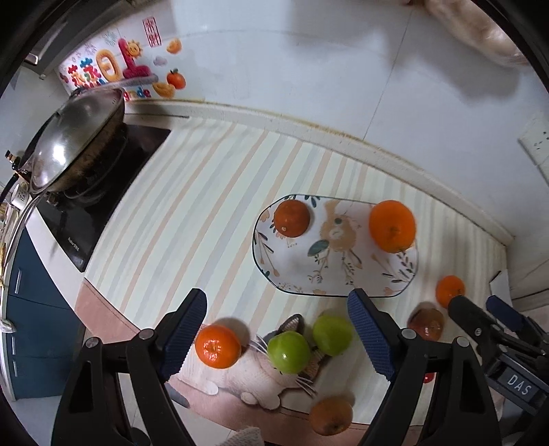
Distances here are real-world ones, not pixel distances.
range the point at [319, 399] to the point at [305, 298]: 17 centimeters
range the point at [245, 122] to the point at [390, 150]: 31 centimeters
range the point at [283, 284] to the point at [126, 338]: 29 centimeters
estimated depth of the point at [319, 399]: 24 centimeters
